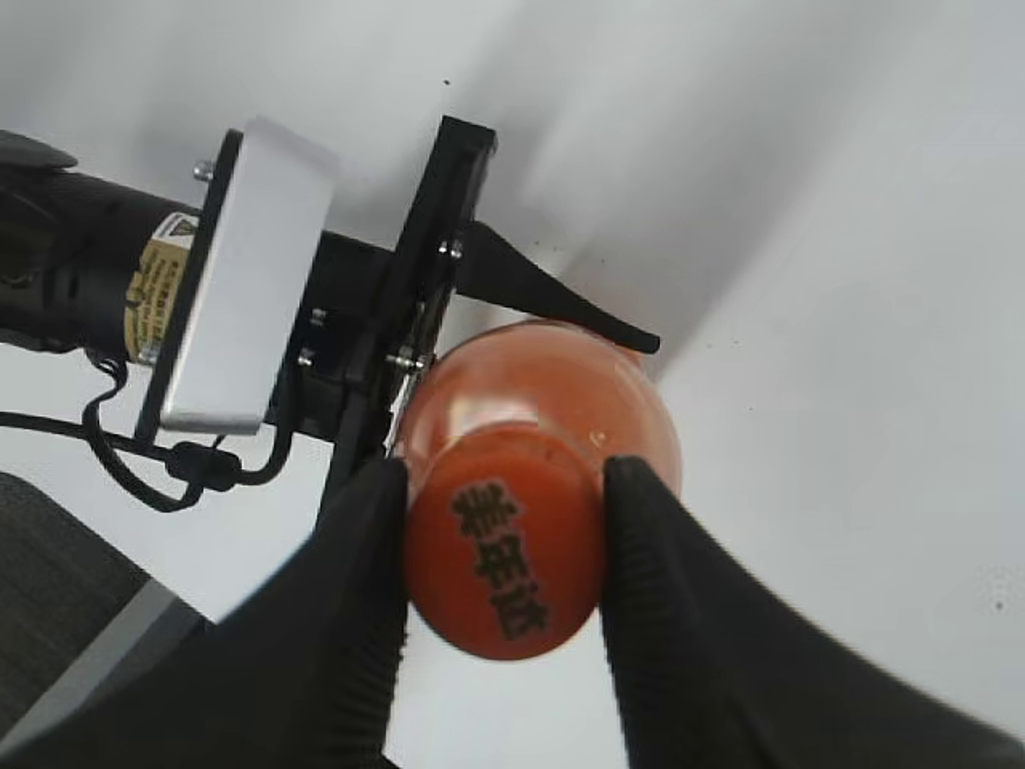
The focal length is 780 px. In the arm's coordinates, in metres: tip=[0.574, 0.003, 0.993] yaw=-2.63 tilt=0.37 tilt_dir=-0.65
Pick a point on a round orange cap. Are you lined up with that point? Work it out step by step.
Round orange cap: at (505, 561)
Spot straight below the gripper: (509, 519)
Error right in the image ≈ 0.002 m
Error up in the image ≈ -0.001 m
Image right, in the arm's axes = (cos(yaw), sin(yaw)) = (cos(-2.63), sin(-2.63)) = (-0.872, -0.490)
Image up, in the arm's axes = (-sin(yaw), cos(yaw)) = (0.490, -0.872)
Move = error right × image right + error up × image up = 0.002 × (-0.872, -0.490) + (-0.001) × (0.490, -0.872) = (-0.002, 0.000) m
Target = tip + move = (0.574, 0.003) + (-0.002, 0.000) = (0.572, 0.003) m
Distance to move = √((-0.002)² + 0.000²) = 0.002 m
Lined up (within 0.02 m)? 0.002 < 0.02, so yes
